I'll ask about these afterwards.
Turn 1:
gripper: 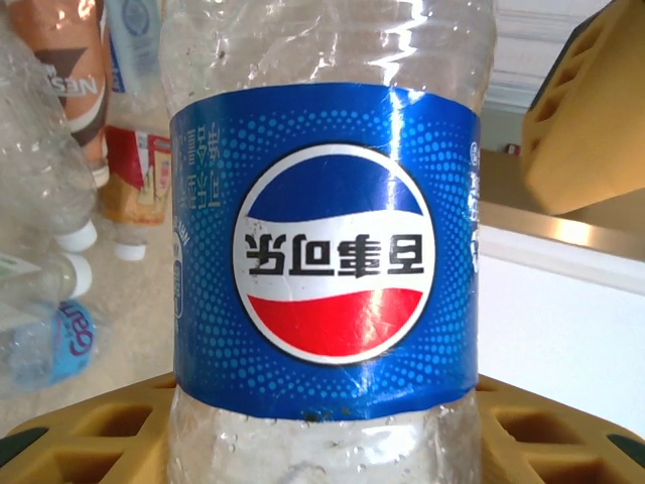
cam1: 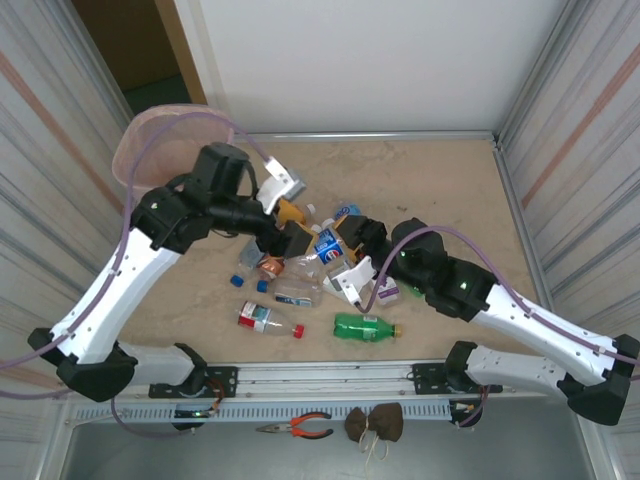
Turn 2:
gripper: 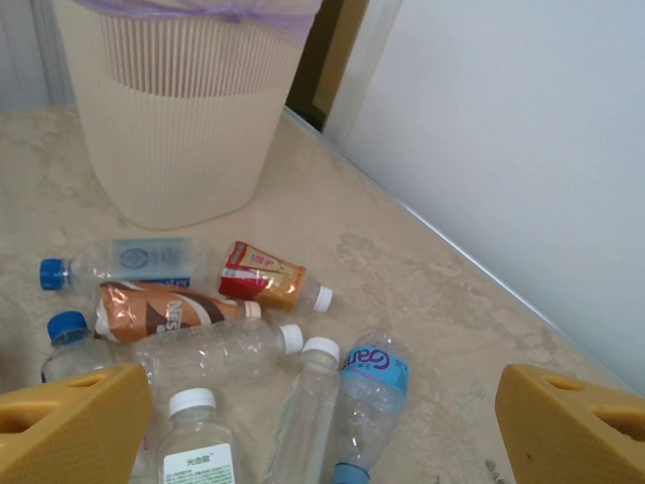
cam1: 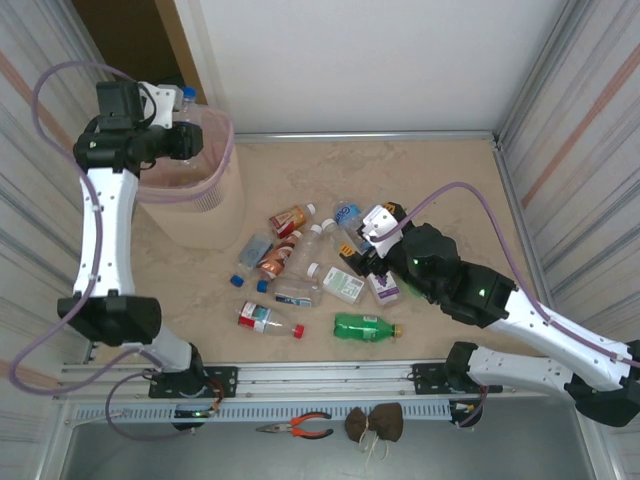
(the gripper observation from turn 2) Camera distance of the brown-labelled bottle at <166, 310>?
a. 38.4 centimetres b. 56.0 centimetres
a

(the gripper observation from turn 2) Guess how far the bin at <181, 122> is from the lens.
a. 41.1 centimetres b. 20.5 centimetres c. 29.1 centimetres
a

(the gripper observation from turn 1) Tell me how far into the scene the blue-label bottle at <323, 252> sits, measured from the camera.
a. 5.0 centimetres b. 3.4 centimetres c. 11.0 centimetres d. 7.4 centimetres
a

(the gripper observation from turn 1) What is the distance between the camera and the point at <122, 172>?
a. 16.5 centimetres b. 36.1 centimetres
b

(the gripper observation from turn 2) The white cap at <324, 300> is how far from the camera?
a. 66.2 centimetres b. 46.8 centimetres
b

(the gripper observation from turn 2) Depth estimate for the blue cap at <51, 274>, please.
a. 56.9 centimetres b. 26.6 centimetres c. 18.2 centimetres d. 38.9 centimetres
d

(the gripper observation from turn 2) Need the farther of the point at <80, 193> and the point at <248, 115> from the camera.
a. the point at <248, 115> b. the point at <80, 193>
b

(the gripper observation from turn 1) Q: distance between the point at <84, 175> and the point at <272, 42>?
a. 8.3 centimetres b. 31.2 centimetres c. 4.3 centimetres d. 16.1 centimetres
b

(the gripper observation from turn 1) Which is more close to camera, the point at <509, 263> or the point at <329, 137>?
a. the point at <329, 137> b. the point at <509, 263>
a

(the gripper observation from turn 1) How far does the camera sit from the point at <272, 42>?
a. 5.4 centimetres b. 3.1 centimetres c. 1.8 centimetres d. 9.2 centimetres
a

